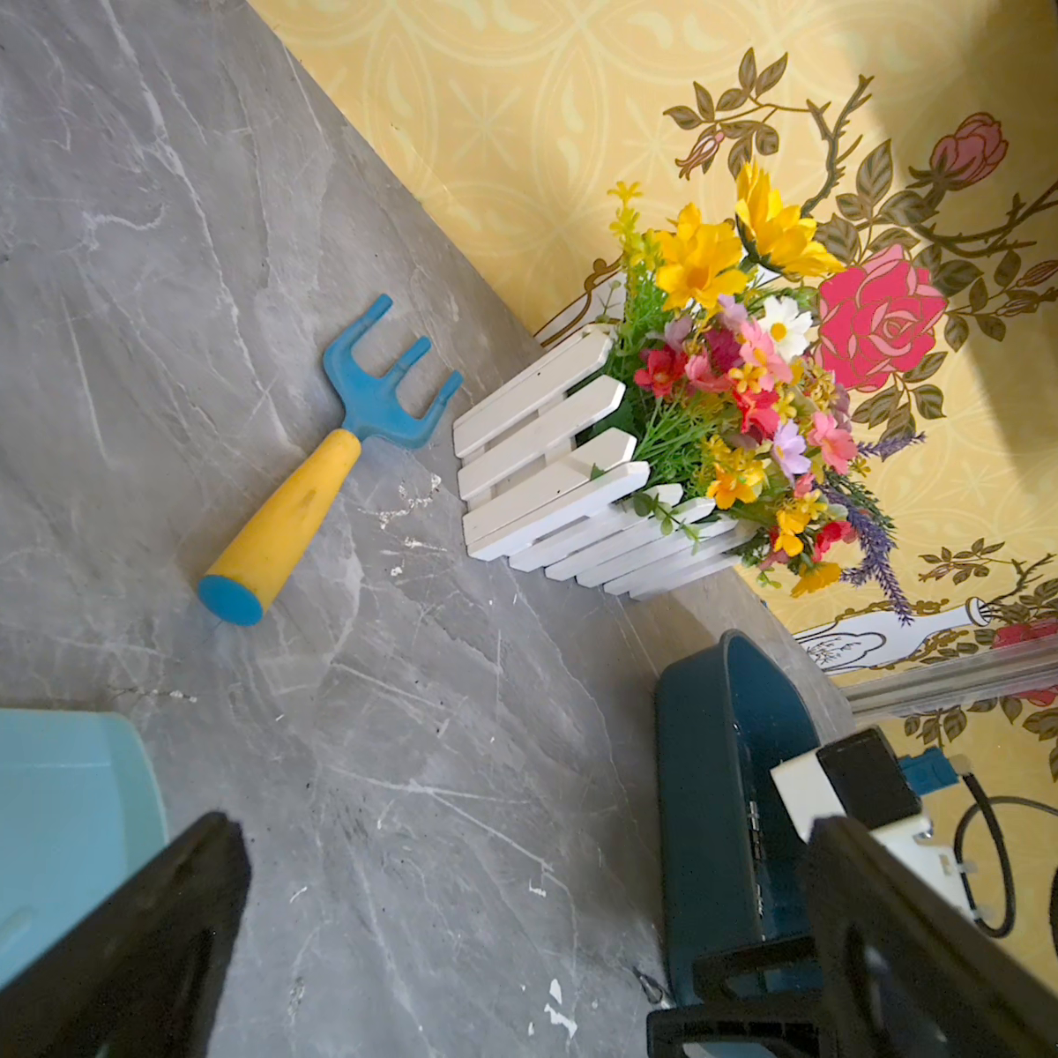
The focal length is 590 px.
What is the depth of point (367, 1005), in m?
0.213
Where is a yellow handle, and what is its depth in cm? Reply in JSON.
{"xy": [243, 582], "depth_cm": 21.3}
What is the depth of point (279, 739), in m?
0.226
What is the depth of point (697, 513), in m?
0.332
